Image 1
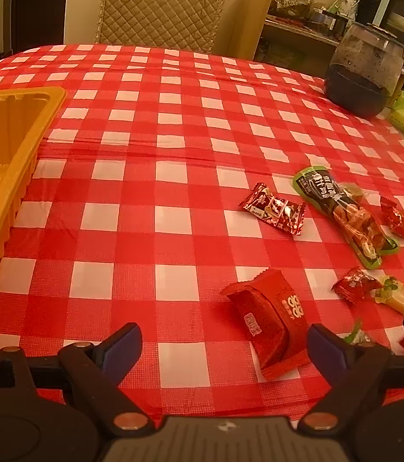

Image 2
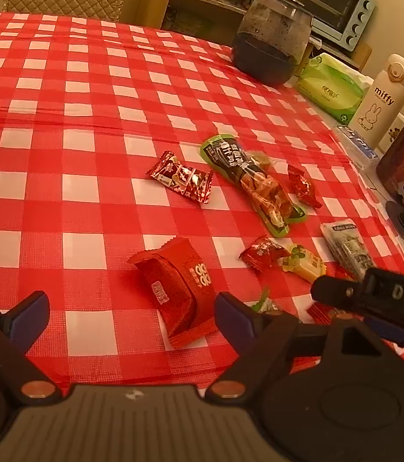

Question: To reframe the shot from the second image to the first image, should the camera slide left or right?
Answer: left

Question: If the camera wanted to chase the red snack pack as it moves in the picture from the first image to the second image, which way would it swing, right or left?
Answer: left

